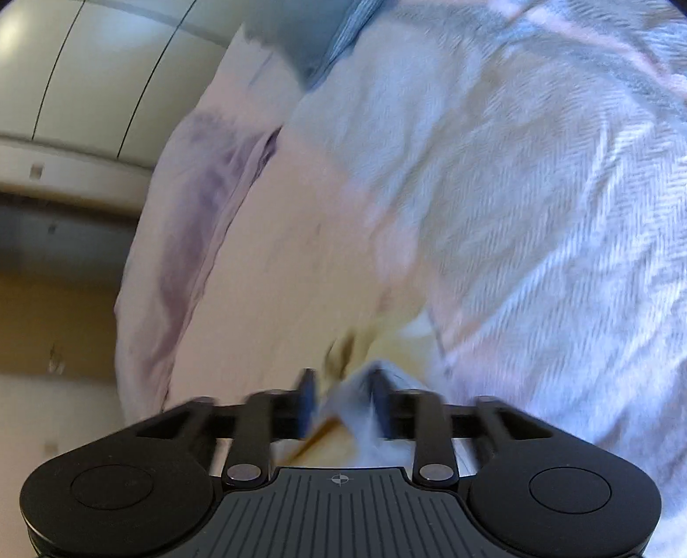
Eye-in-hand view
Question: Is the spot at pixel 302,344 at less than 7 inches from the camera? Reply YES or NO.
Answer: NO

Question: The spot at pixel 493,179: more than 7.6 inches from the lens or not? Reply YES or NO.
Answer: YES

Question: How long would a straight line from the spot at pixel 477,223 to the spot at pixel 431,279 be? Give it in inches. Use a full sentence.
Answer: Measured point to point, the spot at pixel 477,223 and the spot at pixel 431,279 are 2.6 inches apart.

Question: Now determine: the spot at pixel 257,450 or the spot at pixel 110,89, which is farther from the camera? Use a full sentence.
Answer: Depth comparison of the spot at pixel 257,450 and the spot at pixel 110,89: the farther is the spot at pixel 110,89.

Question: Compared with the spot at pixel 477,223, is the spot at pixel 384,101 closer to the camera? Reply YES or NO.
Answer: NO

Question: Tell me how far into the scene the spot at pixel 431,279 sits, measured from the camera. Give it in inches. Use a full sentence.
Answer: The image puts the spot at pixel 431,279 at a depth of 11.1 inches.

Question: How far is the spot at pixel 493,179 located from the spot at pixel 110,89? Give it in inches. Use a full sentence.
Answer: A string stretched from the spot at pixel 493,179 to the spot at pixel 110,89 would measure 75.2 inches.

